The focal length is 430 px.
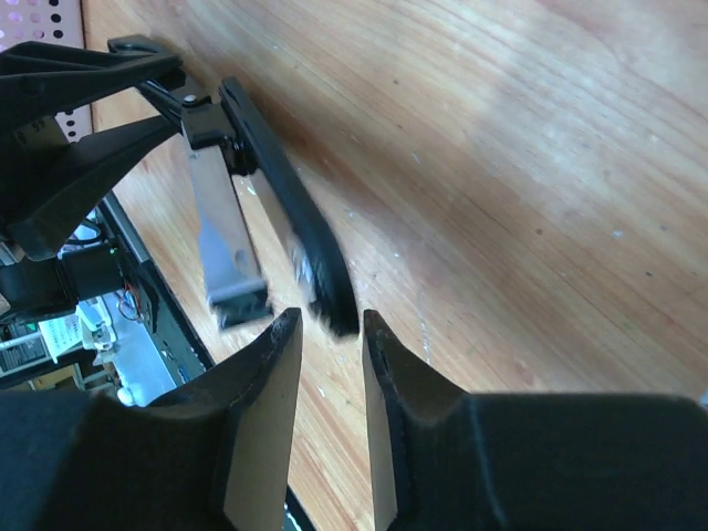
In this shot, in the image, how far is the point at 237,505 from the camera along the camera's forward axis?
6.7cm

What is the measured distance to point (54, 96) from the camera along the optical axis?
19.3 centimetres

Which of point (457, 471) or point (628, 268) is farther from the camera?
point (628, 268)

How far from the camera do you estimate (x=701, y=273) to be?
0.322ft

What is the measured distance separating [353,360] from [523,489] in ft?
0.64

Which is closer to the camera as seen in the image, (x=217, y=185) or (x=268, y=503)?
(x=268, y=503)

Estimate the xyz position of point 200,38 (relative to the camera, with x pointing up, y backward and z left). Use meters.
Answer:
(0.129, -0.246, 0.087)

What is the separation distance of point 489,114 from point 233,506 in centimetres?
11.7

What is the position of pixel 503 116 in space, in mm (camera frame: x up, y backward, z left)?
(42, -123, -44)

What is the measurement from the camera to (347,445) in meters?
0.25

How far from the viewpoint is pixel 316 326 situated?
0.780 feet

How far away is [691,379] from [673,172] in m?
0.05

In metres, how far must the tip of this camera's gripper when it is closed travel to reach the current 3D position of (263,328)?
0.15

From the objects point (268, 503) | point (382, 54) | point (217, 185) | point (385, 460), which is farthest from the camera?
point (217, 185)

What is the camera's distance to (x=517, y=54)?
4.55 inches

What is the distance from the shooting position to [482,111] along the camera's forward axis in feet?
0.42

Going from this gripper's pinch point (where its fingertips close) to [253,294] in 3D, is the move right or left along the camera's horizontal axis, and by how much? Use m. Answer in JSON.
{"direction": "left", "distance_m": 0.030}

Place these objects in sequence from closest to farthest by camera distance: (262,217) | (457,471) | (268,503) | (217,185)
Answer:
(457,471) < (268,503) < (217,185) < (262,217)

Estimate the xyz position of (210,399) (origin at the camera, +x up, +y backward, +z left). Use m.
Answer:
(-0.023, -0.073, 0.024)

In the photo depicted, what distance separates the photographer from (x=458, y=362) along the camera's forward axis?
165mm

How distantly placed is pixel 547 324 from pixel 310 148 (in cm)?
12.5

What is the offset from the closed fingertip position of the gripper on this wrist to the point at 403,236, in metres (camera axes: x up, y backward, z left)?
(0.030, -0.019, -0.027)

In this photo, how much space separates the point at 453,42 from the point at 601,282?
0.08 meters

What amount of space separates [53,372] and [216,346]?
4.67 metres

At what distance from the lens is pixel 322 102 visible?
18.2 centimetres

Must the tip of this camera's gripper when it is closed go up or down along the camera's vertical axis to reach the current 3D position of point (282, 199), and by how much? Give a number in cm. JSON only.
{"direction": "up", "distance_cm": 4.3}

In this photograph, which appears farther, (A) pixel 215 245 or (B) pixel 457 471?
(A) pixel 215 245
